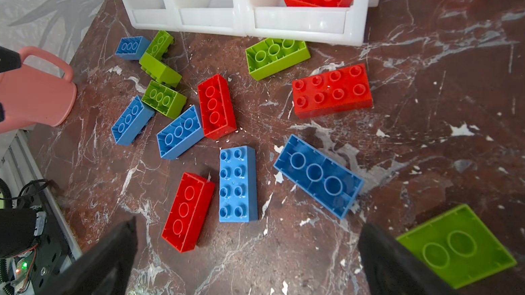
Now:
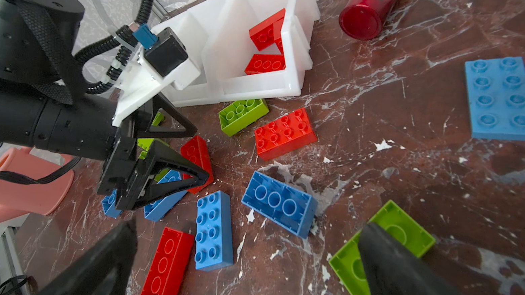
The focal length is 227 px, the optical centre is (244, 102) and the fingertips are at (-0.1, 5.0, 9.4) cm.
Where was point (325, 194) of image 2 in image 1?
[373, 172]
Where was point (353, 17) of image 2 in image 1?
out of view
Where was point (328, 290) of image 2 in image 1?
[363, 270]
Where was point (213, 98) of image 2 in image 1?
[240, 30]
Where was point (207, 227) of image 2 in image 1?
[231, 182]
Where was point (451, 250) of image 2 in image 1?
[524, 268]
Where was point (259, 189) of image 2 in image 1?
[296, 157]
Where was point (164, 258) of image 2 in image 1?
[185, 203]
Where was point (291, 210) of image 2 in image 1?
[334, 189]
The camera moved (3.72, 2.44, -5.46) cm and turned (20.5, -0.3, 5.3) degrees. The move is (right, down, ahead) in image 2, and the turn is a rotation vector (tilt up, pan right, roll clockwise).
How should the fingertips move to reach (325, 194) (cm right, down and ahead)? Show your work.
Same point in image 1: (373, 172)
Lens distortion: small
Corrected for the turn = (373, 172) rotated by (-20.5, 0.3, -5.3) degrees = (411, 261)
Disparity in x = 411 - 325 = 86 px
Pixels from centre = 411 - 244 = 167 px
Depth = (focal length * move right - pixels from centre * move ahead) / disparity = (227 * 3.72 - 167 * (-5.46)) / 86 = (844.44 - (-911.82)) / 86 = 1756.26 / 86 = 20.4 cm
Right of the camera ≈ 7.3 cm
Down from the camera ≈ 7.8 cm
Offset = (right, down, depth) - fingertips = (7.3, 7.8, 20.4) - (-0.1, 5.0, 9.4) = (7.4, 2.8, 11.0) cm
Between the fingers? no
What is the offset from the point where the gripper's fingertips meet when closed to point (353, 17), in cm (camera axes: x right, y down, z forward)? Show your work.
Same point in image 1: out of view, so can't triangulate
Estimated depth ≈ 25.6 cm
Right of the camera ≈ 12.3 cm
Down from the camera ≈ -9.0 cm
Offset = (right, down, depth) - fingertips = (12.3, -9.0, 25.6) - (-0.1, 5.0, 9.4) = (12.4, -14.0, 16.2) cm
Between the fingers? no
